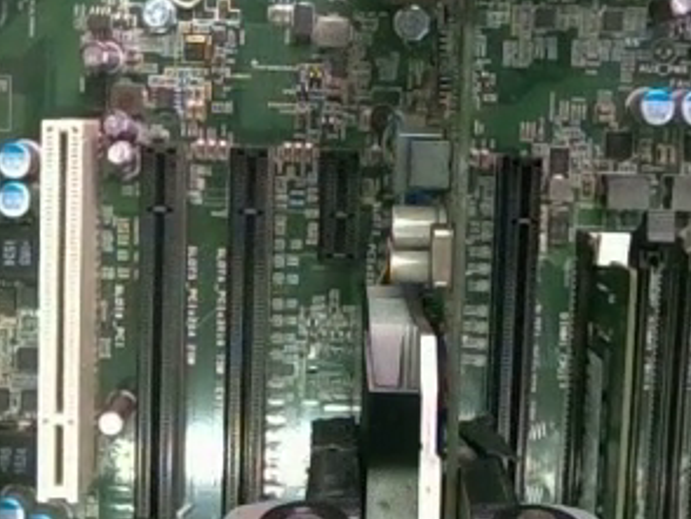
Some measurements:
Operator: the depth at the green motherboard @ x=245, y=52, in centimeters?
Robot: It's roughly 21.2 centimeters from the lens.
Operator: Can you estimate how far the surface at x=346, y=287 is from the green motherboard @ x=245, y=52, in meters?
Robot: Approximately 0.060 meters.
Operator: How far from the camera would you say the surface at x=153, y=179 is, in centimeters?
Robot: That's 21.4 centimeters.
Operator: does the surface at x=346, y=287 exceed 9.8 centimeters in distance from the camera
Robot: yep
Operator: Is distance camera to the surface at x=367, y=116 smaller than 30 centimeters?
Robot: yep
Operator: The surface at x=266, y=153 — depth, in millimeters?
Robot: Roughly 214 millimeters from the viewpoint.
